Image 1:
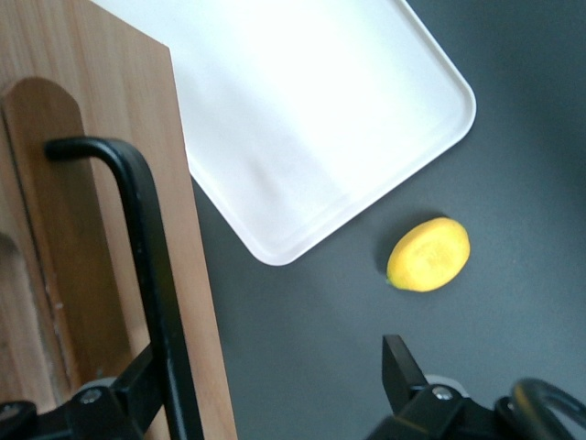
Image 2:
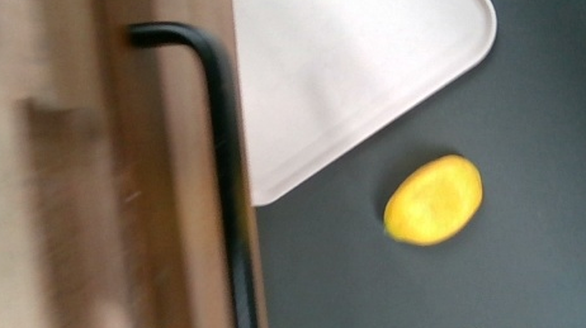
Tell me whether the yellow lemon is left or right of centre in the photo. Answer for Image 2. right
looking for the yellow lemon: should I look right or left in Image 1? right
